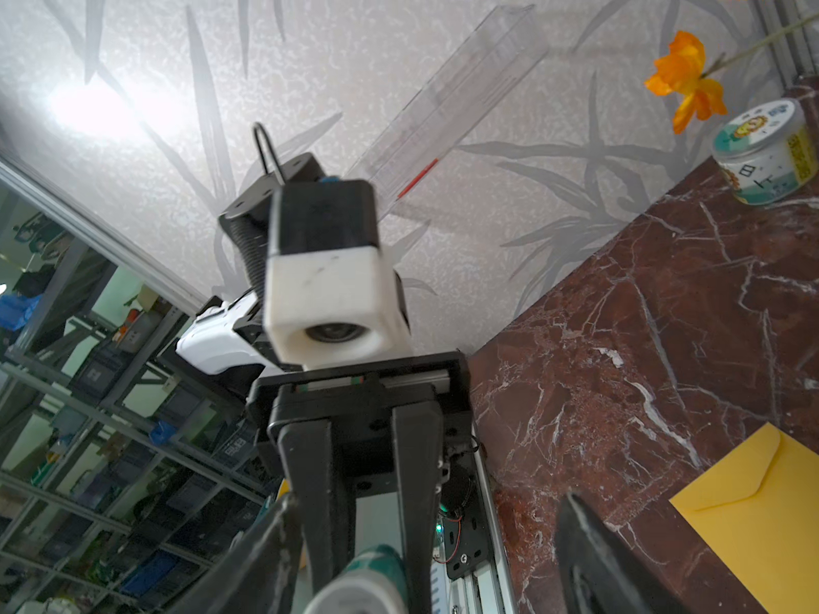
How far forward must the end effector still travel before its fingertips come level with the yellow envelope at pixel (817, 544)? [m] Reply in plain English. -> The fingertips would come level with the yellow envelope at pixel (817, 544) after a forward move of 0.094 meters.
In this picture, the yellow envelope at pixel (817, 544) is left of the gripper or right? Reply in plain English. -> In this image, the yellow envelope at pixel (817, 544) sits on the gripper's right.
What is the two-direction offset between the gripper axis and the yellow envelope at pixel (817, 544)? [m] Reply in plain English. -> To center the yellow envelope at pixel (817, 544) on the tool axis, the gripper moves 0.285 meters right and 0.168 meters down.
